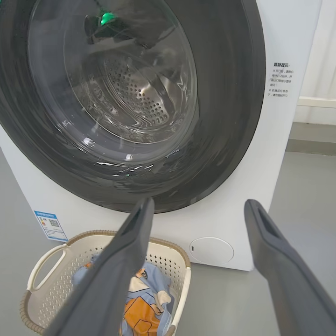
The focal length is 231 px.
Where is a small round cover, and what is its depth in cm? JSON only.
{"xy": [211, 249], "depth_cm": 53.0}
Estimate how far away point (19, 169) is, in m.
0.506
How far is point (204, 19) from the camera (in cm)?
27.2
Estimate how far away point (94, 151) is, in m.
0.442
